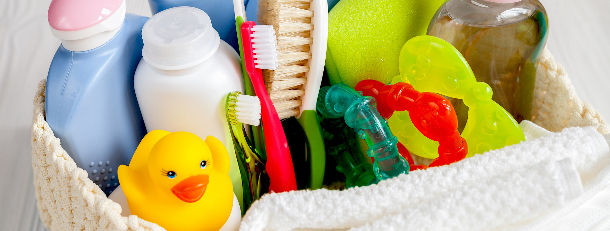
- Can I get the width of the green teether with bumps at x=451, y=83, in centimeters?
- 6.5 cm.
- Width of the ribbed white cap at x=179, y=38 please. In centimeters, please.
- 4.4 cm.
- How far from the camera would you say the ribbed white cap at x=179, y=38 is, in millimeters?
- 298 mm.
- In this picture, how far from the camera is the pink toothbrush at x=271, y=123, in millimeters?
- 329 mm.
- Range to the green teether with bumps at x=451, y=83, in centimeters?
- 33.0 cm.
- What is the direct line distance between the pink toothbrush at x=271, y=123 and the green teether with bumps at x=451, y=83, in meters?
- 0.121 m.
